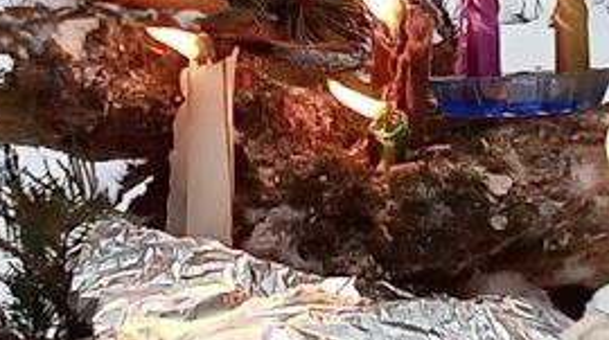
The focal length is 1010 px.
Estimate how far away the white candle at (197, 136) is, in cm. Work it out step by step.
Opposite edges: (192, 33), (210, 240)
Real size ≈ 14.0 cm
Size in the image = √((210 - 192)² + (240 - 33)²) = 208 px
Distance from the camera = focal length · real size / size in the image = 1010 · 14.0 / 208 = 68.0 cm
